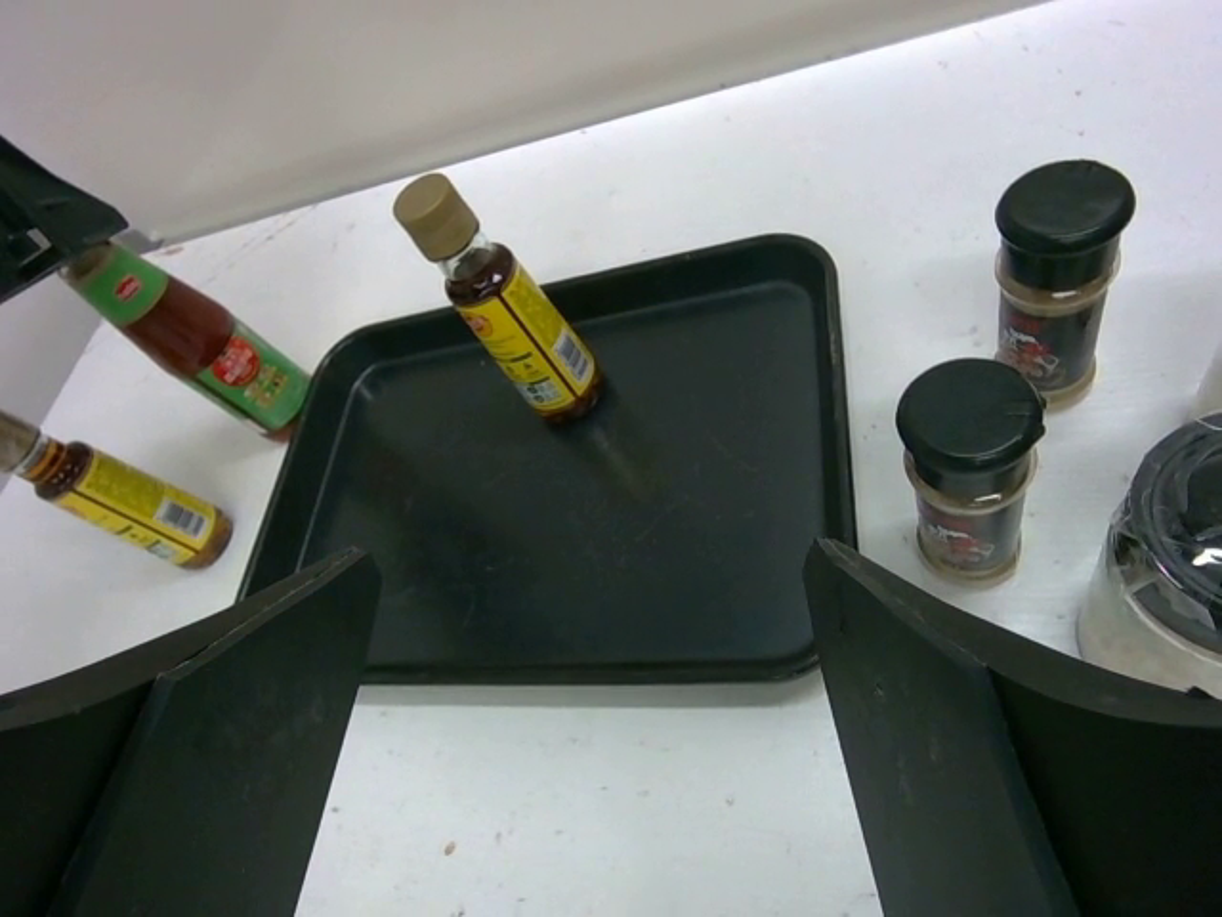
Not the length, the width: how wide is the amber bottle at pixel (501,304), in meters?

0.038

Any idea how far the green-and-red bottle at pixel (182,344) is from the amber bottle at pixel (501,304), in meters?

0.215

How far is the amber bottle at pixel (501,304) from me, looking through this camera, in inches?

13.8

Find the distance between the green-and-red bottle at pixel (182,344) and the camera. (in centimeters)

43.3

